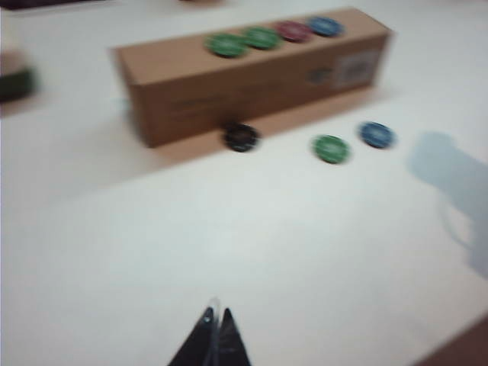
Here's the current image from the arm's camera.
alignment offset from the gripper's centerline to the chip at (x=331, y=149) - right: 8.8 cm, down: 5.9 cm
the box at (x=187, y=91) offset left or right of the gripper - left: 4.8 cm
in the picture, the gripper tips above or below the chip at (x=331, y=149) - below
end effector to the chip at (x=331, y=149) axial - 25.9 cm
